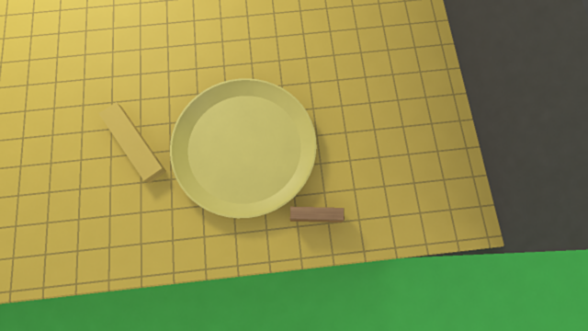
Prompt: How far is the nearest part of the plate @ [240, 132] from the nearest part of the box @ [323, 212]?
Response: 0.3 in

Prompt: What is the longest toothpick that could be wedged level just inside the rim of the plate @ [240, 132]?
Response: 8.3 in

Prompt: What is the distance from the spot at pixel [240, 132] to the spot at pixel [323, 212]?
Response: 7.0 in

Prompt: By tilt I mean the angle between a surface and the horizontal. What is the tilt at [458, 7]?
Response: 90°

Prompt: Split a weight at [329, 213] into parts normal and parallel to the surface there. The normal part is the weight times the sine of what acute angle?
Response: 90°

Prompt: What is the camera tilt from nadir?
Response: 15°

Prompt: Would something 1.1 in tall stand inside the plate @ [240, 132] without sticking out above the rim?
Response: Nope

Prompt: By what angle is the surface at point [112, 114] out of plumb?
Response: 90°

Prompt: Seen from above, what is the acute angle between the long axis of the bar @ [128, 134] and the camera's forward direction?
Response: 38°

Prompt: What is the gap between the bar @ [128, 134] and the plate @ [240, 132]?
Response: 0.6 in

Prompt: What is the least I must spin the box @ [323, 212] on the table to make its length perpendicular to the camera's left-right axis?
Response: 89°

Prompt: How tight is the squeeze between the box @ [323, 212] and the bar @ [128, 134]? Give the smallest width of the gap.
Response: 7.6 in

